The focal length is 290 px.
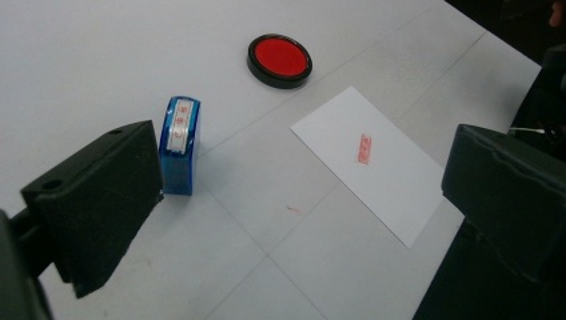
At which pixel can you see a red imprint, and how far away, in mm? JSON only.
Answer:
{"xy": [363, 148], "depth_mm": 280}

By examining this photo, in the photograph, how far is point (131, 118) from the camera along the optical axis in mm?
227

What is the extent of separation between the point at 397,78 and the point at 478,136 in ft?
1.019

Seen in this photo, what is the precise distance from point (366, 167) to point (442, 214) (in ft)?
0.272

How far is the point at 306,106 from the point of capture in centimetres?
28.8

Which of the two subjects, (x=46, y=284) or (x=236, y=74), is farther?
(x=236, y=74)

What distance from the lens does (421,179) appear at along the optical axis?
281 millimetres

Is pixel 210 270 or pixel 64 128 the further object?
pixel 64 128

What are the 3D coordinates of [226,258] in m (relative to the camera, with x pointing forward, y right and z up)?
(0.193, -0.037, -0.066)

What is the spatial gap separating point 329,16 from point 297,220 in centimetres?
29.2

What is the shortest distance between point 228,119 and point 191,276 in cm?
13.1

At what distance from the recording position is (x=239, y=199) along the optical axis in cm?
21.7

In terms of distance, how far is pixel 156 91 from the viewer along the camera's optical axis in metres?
0.248

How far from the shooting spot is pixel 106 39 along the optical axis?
261 mm

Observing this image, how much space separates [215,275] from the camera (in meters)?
0.186

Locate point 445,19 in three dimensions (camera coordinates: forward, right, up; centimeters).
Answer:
(47.8, 27.3, 23.4)

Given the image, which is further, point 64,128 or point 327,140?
point 327,140

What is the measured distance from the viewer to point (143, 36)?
27.6 cm
